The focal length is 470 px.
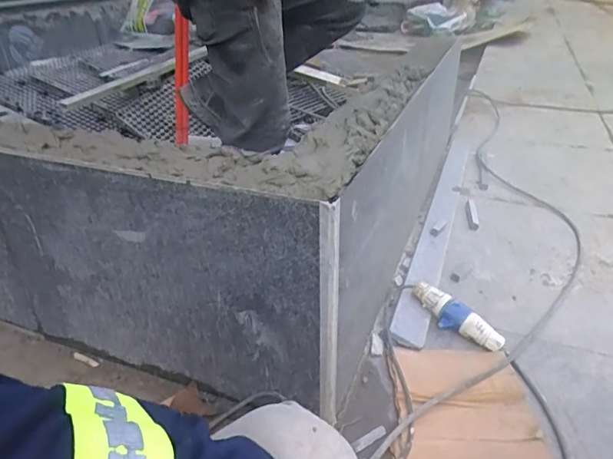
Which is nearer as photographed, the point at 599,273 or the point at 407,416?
the point at 407,416

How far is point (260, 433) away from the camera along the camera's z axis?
0.989ft

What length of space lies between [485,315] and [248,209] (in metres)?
0.61

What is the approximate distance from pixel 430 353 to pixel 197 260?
0.48 m

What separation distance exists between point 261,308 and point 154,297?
0.19 meters

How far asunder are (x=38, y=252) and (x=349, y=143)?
54.7 centimetres

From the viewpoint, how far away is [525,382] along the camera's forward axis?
813 millimetres

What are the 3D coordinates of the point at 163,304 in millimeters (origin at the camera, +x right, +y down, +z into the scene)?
(-225, 118, 742)

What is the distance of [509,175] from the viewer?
1.60 metres

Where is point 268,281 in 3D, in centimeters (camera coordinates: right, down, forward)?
(-5.1, 7.0, 63.8)

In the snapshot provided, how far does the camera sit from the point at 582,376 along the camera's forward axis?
0.85m

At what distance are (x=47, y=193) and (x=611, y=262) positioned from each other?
1.23 metres

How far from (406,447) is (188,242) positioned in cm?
43.5

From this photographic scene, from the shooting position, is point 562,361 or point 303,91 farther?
point 303,91

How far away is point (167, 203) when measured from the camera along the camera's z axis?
63.1cm

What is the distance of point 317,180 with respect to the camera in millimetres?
624

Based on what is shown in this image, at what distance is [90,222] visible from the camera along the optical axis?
71.5 cm

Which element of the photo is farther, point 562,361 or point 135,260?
point 562,361

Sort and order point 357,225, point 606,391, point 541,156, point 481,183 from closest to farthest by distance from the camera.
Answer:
point 357,225 → point 606,391 → point 481,183 → point 541,156

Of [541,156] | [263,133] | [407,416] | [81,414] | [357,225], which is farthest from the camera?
[541,156]

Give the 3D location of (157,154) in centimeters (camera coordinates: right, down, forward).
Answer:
(-23.5, -11.8, 74.2)

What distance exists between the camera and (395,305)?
0.98 meters

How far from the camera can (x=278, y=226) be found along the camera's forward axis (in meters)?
0.58
